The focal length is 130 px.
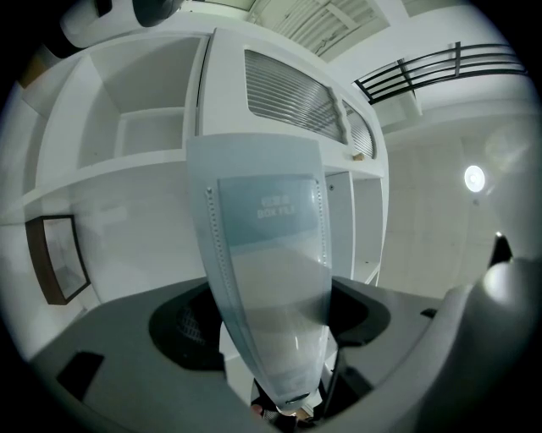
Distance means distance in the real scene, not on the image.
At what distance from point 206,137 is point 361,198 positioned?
0.628 m

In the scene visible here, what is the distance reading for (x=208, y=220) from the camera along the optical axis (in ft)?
0.214

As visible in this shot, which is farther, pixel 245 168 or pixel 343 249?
pixel 343 249

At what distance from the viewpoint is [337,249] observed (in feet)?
1.099

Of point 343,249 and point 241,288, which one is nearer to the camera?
point 241,288

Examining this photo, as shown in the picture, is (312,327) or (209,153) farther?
(312,327)

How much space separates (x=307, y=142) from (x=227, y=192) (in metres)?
0.067

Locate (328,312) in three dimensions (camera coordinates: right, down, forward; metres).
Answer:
(0.051, 0.089, 0.095)

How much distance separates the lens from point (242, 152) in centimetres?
6.9

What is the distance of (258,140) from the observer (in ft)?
0.236

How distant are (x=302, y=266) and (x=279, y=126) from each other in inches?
7.83

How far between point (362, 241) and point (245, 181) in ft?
2.123

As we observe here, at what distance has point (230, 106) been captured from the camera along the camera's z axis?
0.441ft

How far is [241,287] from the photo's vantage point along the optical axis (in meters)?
0.072

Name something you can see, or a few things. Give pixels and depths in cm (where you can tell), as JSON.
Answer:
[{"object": "box file", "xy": [271, 253], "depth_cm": 7.6}, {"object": "black railing", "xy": [440, 67]}]

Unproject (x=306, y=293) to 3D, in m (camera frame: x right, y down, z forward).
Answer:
(0.026, 0.059, 0.085)

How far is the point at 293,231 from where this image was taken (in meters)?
0.080

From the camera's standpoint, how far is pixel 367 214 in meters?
0.499
